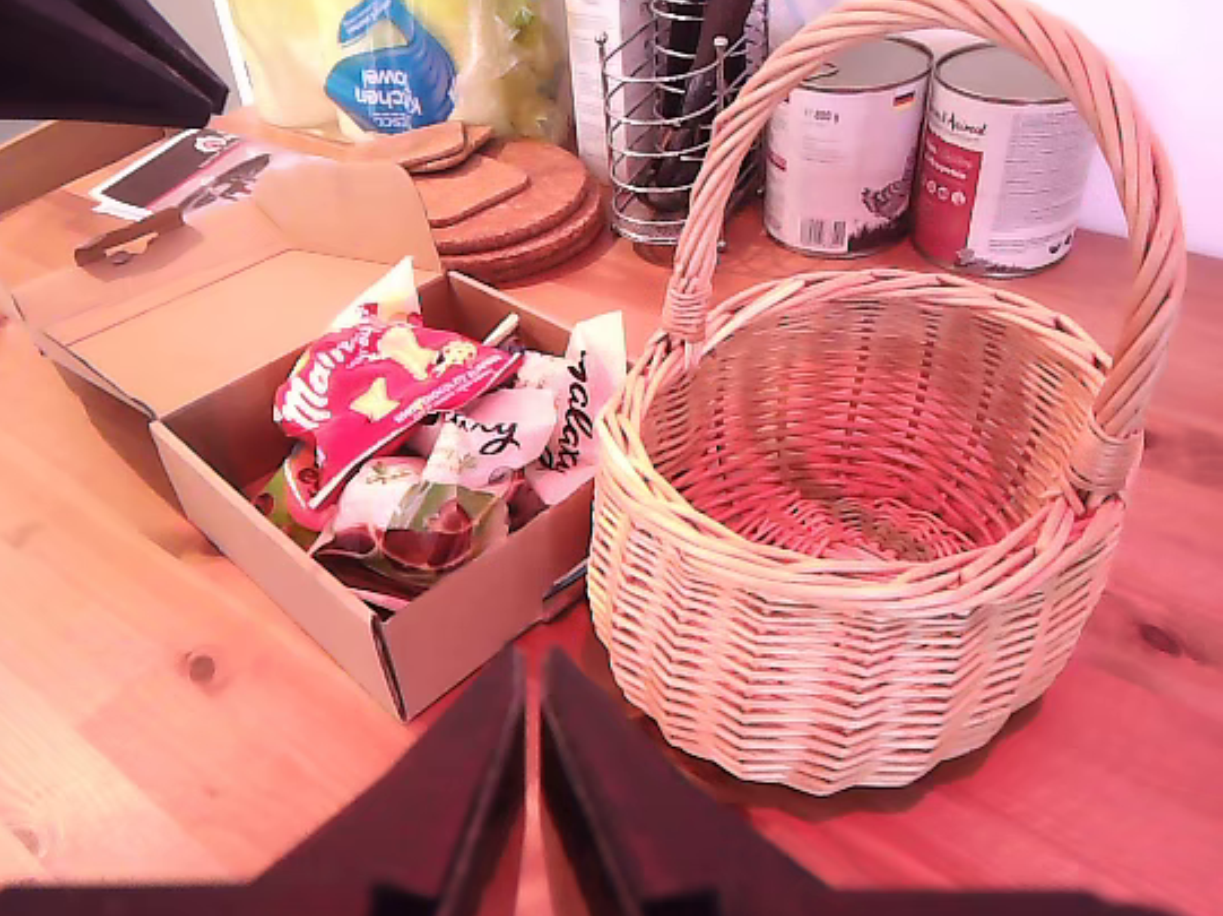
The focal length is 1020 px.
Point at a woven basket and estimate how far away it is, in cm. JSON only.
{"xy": [864, 666], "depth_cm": 33.1}
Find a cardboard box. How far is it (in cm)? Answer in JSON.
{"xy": [455, 618], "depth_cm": 42.6}
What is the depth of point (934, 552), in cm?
45.6
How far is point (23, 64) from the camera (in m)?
0.309
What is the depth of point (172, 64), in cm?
32.7
